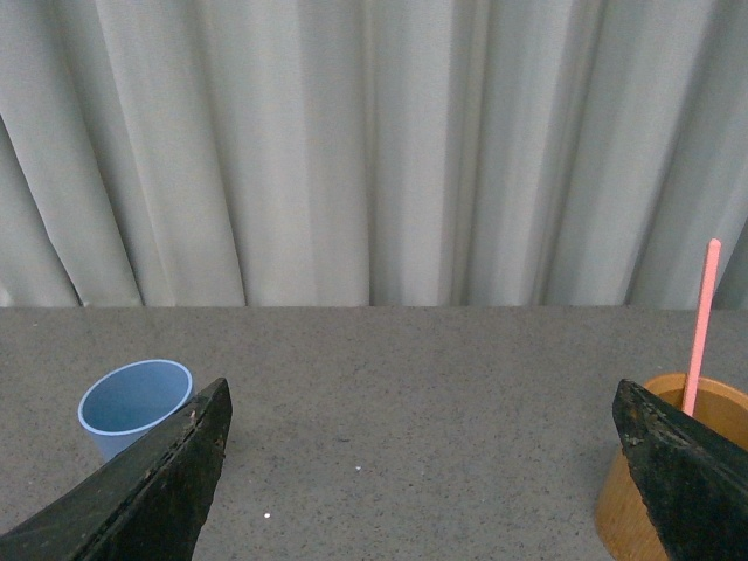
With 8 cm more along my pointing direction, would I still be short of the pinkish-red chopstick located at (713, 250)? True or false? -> True
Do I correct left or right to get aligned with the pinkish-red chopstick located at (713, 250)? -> Right
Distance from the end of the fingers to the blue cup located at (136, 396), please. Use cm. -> 34.2 cm
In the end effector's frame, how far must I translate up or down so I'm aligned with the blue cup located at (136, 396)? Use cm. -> Down 19.3 cm
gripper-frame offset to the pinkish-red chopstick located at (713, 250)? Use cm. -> Right 22.3 cm; down 6.7 cm; forward 21.1 cm
